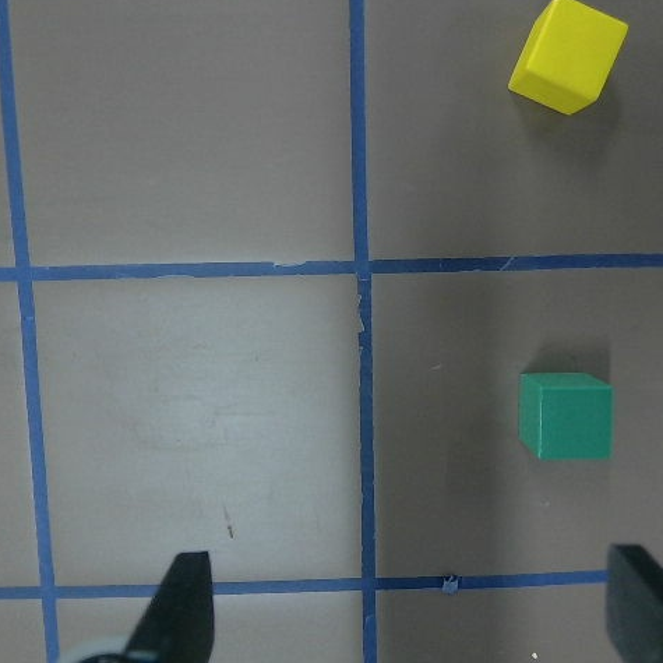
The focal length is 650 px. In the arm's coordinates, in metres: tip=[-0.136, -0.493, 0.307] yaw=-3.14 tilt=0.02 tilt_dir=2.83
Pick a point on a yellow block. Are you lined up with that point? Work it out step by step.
Yellow block: at (575, 42)
Where the gripper would land: (365, 362)
Error right in the image ≈ 0.128 m
Error up in the image ≈ 0.205 m
Image right, in the arm's axes = (cos(yaw), sin(yaw)) = (cos(-3.14), sin(-3.14)) = (-1.000, -0.002)
Image up, in the arm's axes = (-sin(yaw), cos(yaw)) = (0.002, -1.000)
Move = error right × image right + error up × image up = 0.128 × (-1.000, -0.002) + 0.205 × (0.002, -1.000) = (-0.128, -0.205) m
Target = tip + move = (-0.136, -0.493) + (-0.128, -0.205) = (-0.264, -0.698) m
Distance to move = √((-0.128)² + (-0.205)²) = 0.242 m
Lined up (within 0.02 m)? 0.242 ≥ 0.02, so no
